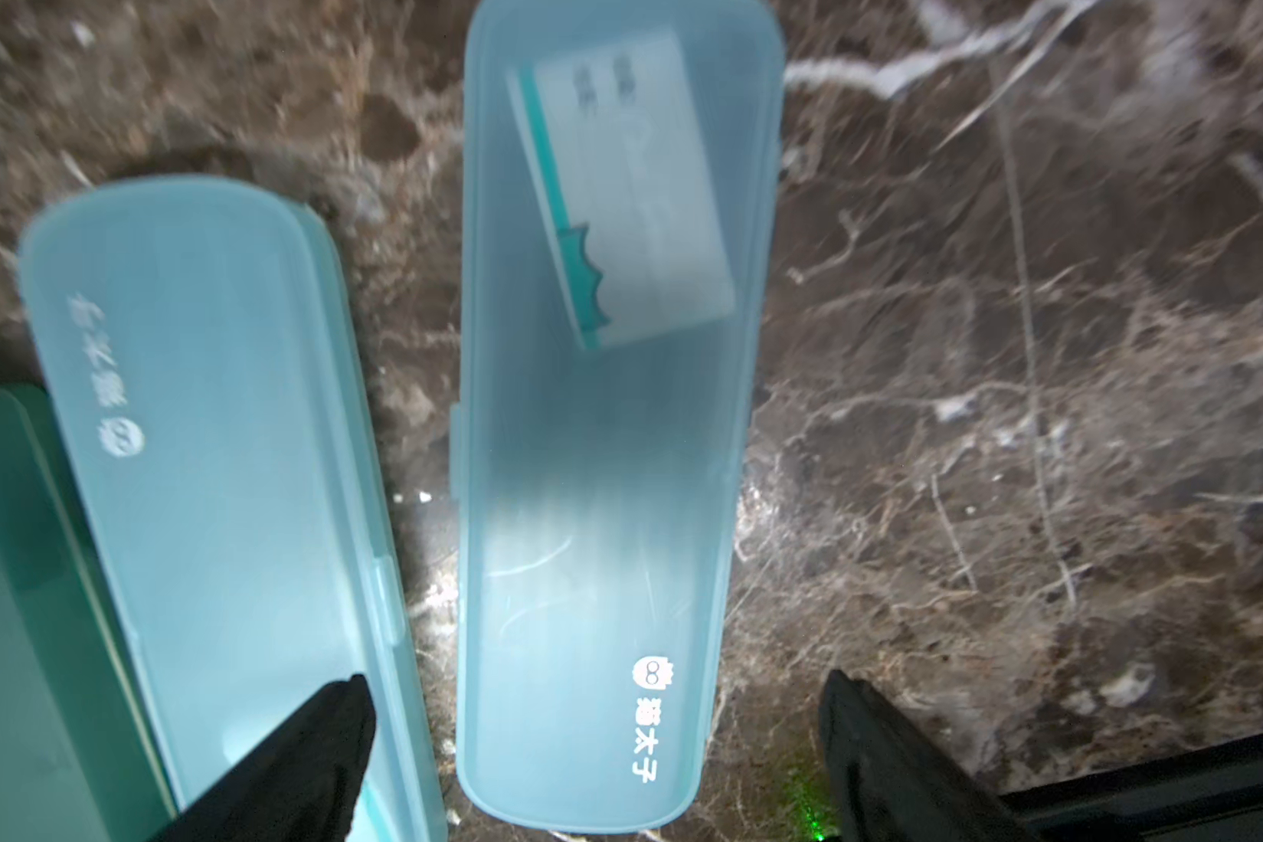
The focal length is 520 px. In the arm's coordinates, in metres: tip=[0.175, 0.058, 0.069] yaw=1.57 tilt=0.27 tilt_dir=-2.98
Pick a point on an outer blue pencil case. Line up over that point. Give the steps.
Outer blue pencil case: pixel (610, 451)
Spot straight below the gripper: (600, 551)
Error right in the picture ≈ 0.002 m
Error up in the picture ≈ 0.028 m
Picture right, in the arm's axes = (cos(yaw), sin(yaw)) = (cos(1.57), sin(1.57)) = (0.001, 1.000)
Picture up, in the arm's axes = (-sin(yaw), cos(yaw)) = (-1.000, 0.001)
Move = error right · picture right + error up · picture up = 0.002 · (0.001, 1.000) + 0.028 · (-1.000, 0.001) = (-0.028, 0.002) m
Target = tip + move = (0.175, 0.058) + (-0.028, 0.002) = (0.147, 0.060) m
Length of the move = √((-0.028)² + 0.002²) = 0.028 m
Already lined up (within 0.02 m)? 0.028 ≥ 0.02, so no
